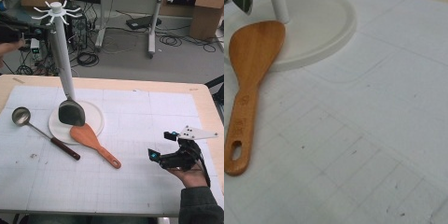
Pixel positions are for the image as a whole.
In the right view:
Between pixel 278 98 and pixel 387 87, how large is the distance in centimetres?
11.3

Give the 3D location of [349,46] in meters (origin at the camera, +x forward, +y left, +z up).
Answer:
(0.333, -0.017, 0.083)

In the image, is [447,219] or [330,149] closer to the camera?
[447,219]

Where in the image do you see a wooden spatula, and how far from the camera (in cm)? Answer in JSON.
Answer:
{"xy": [248, 77], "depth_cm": 27.9}

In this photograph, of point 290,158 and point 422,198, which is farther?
point 290,158

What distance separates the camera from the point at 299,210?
19.2cm

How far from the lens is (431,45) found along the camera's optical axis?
319mm

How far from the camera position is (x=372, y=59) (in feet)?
1.014

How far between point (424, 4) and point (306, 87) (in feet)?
0.758

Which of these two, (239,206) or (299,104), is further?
(299,104)

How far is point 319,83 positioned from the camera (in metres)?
0.287

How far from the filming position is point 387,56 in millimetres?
311

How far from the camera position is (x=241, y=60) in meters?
0.300

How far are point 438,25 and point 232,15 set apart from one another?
0.312m

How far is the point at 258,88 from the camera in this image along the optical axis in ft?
0.891

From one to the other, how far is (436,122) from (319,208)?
125 millimetres

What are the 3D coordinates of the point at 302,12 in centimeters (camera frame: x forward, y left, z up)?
(38.6, 5.0, 15.0)

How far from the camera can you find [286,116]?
257mm
